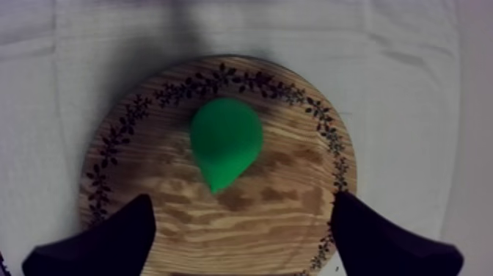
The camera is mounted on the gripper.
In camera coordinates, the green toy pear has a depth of 21.8 cm.
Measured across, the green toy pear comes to 6.1 cm.
